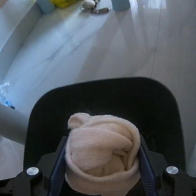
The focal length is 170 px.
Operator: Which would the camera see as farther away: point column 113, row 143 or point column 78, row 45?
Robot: point column 78, row 45
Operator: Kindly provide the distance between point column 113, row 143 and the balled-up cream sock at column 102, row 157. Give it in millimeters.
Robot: 10
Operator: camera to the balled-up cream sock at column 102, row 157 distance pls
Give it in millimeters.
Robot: 92
